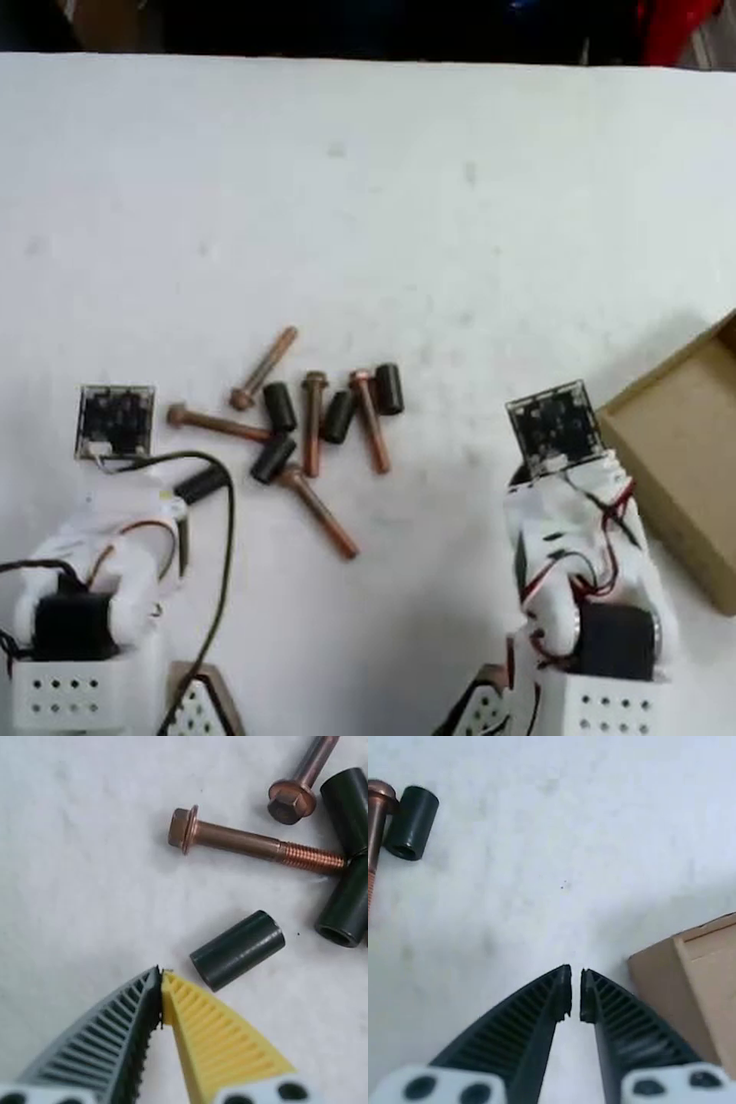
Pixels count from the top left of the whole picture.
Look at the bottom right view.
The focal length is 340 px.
**Question:** Camera distance of the sleeve at pixel 412,822? No need to be exact. Don't use digits.
**Answer:** seventeen centimetres

**Question:** Let me know the length of the sleeve at pixel 412,822. No need to be exact. Don't use digits.
**Answer:** four centimetres

**Question:** How far from the camera would you say the bolt at pixel 369,851 is? No need to be exact. Don't use digits.
**Answer:** sixteen centimetres

**Question:** Taking depth into account, what's the distance between the sleeve at pixel 412,822 and the bolt at pixel 369,851? No need to be exact. Don't use digits.
**Answer:** two centimetres

